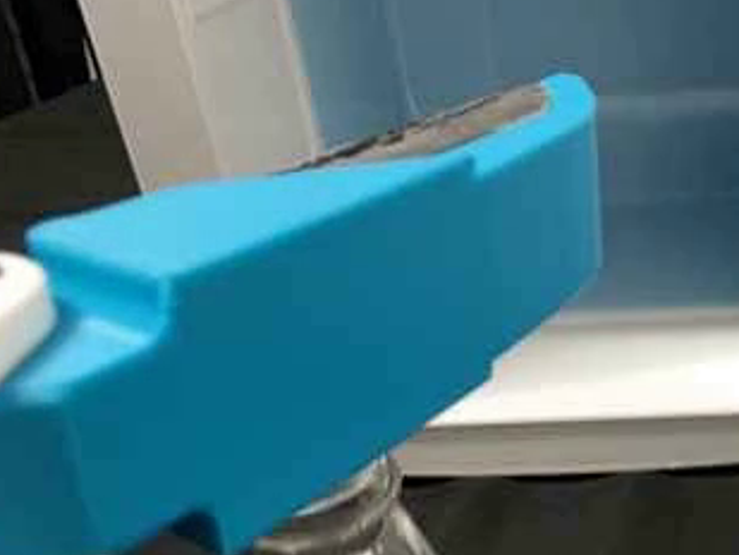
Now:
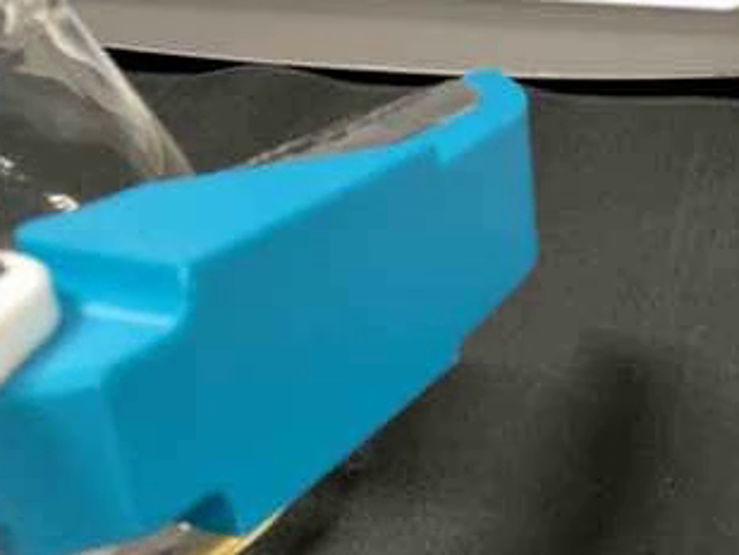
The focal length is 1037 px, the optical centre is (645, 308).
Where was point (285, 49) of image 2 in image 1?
[490, 465]
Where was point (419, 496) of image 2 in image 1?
out of view
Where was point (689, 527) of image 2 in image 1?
out of view
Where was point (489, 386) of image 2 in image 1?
out of view
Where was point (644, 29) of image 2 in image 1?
out of view
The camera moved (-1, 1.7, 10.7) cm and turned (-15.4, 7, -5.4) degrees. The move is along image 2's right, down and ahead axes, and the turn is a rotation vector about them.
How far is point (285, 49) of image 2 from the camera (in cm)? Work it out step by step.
Match in image 1: (490, 465)
Lens distortion: small
With the camera's turn undone = (490, 465) rotated by (15.4, -7, 5.4) degrees = (356, 163)
Parallax in y = 163 - 49 = 114 px
Pixels from centre = 163 - 308 = -145 px
Depth = (focal length × move down - pixels from centre × move ahead) / parallax = (1037 × 1.7 - (-145) × 10.7) / 114 = (1762.9 - (-1551.5)) / 114 = 3314.4 / 114 = 29.1 cm
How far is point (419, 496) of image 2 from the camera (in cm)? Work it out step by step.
Match in image 1: out of view, so can't triangulate
Estimated depth ≈ 20.4 cm
